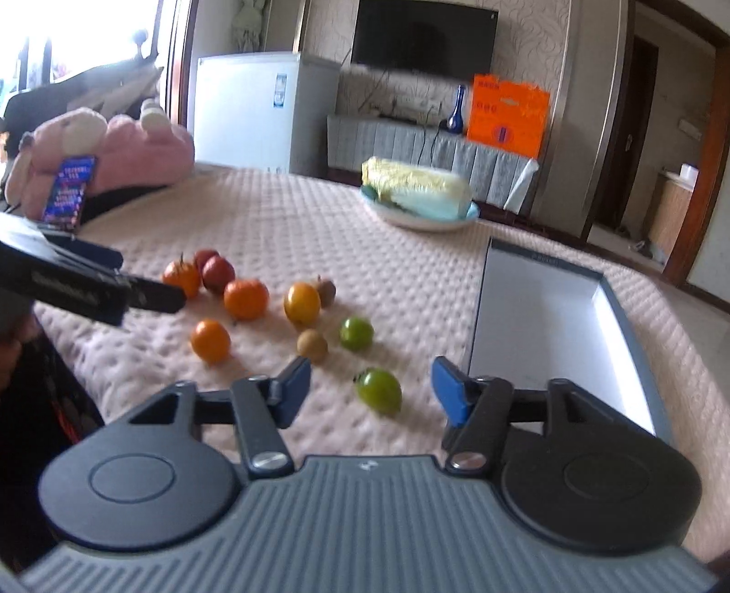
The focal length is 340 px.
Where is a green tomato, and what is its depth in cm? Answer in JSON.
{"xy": [378, 390], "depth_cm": 21.1}
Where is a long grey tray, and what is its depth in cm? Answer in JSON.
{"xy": [551, 318], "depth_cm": 34.3}
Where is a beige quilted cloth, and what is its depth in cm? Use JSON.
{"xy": [282, 229], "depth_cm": 45.3}
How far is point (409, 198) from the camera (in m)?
0.532
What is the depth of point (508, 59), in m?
1.685
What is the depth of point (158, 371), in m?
0.200
